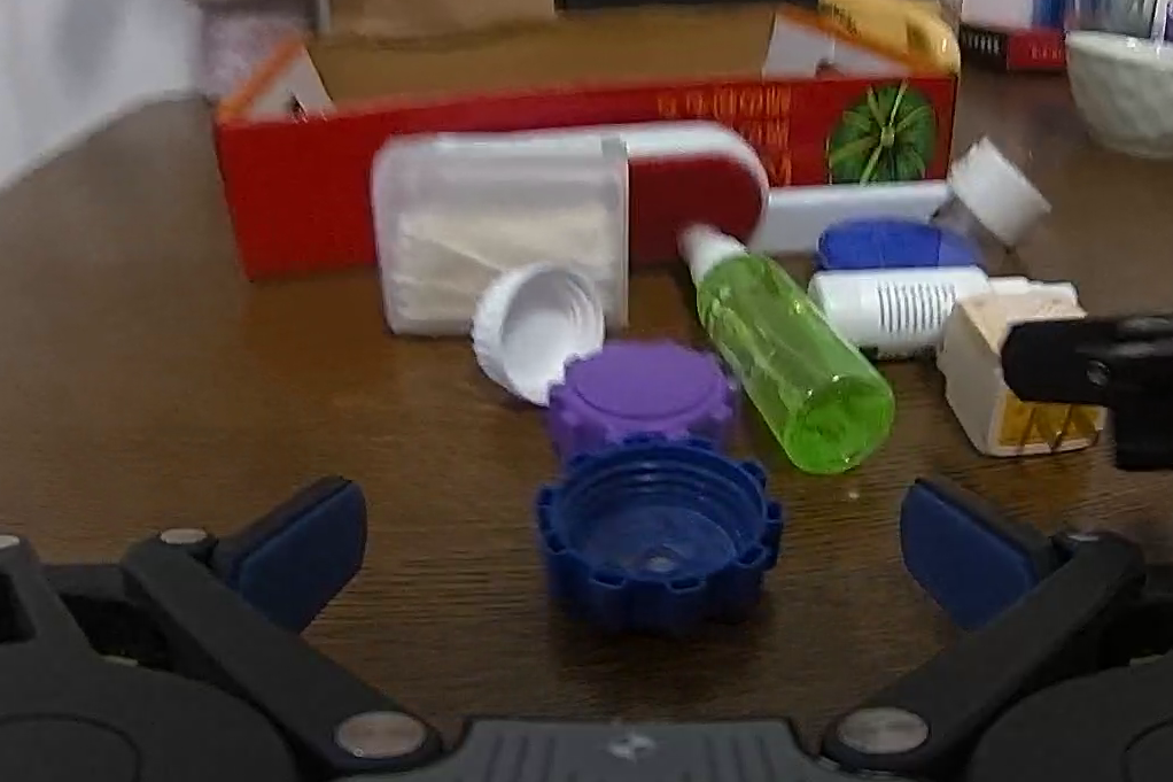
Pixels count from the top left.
### width of the blue ridged cap seen at (x=654, y=536), in millimeters? Answer in JSON.
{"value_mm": 52}

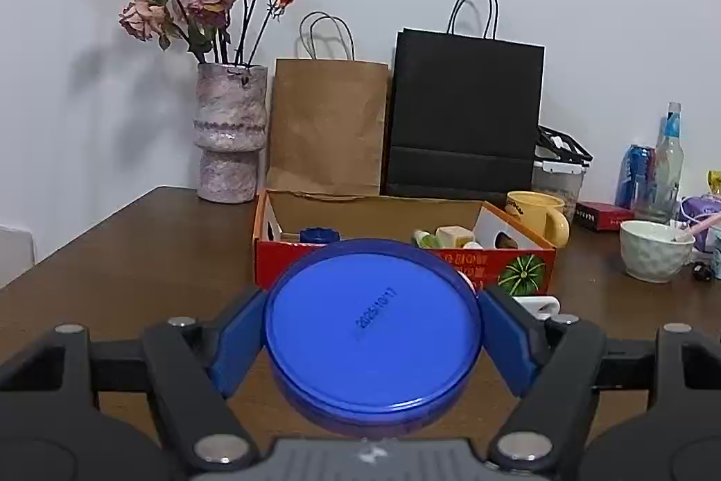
### width of the round blue lid seen at (x=371, y=325), in millimeters? Answer in JSON.
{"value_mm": 60}

